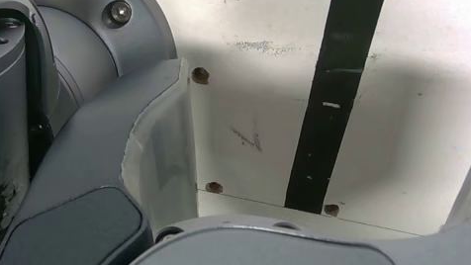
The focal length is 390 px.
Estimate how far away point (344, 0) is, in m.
0.157
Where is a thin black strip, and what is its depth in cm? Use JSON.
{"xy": [344, 59], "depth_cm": 16.8}
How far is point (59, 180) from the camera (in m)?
0.077
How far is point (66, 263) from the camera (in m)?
0.062
